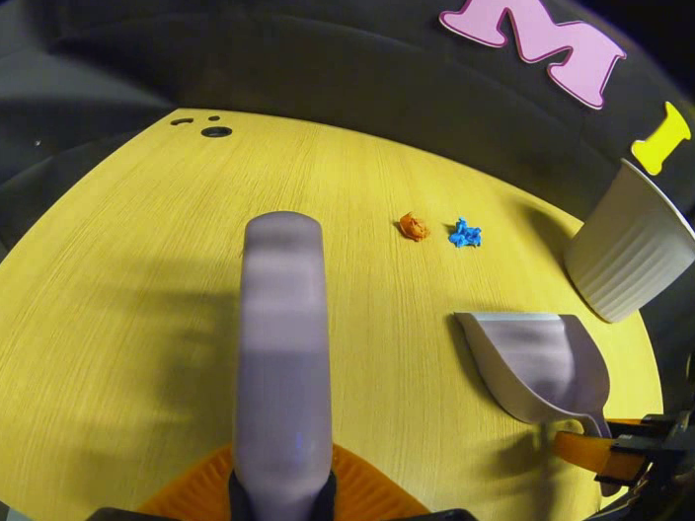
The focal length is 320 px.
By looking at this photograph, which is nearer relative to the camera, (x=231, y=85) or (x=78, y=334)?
(x=78, y=334)

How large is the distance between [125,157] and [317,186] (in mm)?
293

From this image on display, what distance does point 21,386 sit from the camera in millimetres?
122

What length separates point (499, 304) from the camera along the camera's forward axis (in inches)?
13.90

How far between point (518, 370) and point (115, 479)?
1.222ft

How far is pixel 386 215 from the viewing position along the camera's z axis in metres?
0.406

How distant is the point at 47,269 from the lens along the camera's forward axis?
0.202m

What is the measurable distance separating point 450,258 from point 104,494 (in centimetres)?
43.4

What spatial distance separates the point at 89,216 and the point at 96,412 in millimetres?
251

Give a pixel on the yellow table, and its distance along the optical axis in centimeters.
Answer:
(92, 337), 17.7 centimeters

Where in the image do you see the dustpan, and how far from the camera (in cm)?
[536, 367], 29.1 cm

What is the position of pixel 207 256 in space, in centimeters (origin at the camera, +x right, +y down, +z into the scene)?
(-12.9, -0.7, 27.3)

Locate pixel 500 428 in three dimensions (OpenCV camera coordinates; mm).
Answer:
(154, 165, 231)

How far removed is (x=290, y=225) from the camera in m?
0.143

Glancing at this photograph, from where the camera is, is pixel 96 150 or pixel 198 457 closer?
pixel 198 457

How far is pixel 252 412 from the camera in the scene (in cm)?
9.3

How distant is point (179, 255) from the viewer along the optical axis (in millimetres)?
264

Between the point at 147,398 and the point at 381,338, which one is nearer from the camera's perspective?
the point at 147,398

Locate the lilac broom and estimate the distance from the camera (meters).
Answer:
(281, 337), 0.111 meters

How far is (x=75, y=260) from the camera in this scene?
0.221m
